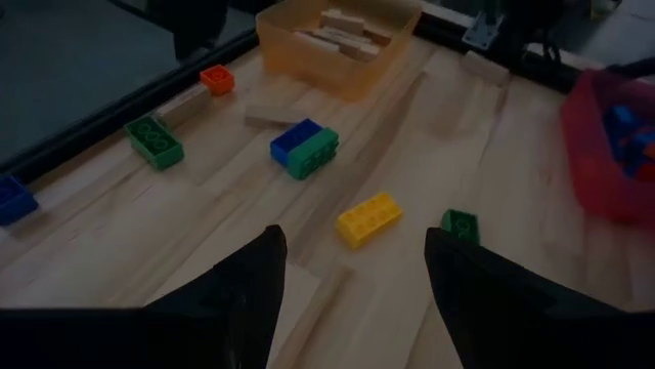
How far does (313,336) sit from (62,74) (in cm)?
206.4

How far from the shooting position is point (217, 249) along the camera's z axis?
0.306 metres

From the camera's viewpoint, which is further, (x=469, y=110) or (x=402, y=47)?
(x=402, y=47)

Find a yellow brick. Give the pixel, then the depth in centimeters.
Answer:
(368, 217), 32.8 centimeters

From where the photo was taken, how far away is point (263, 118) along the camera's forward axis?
412mm

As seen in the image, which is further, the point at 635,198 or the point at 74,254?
the point at 635,198

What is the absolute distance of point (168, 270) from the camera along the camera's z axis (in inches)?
11.34

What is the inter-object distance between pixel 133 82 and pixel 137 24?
0.636 m

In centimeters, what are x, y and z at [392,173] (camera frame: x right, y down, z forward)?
(7.6, -1.6, 40.0)

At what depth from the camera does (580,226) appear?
15.35 inches

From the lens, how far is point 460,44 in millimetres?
617

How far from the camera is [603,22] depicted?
10.413ft

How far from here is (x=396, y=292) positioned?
0.304 meters

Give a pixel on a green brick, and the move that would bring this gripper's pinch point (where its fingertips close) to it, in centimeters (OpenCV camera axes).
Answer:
[461, 224], offset (12.4, 2.0, 22.9)

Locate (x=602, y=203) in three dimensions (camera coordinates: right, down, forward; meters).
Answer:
(0.326, 0.019, 0.392)

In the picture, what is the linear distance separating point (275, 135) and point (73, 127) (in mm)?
216

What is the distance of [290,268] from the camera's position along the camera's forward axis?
305mm

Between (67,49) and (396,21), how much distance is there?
2.017m
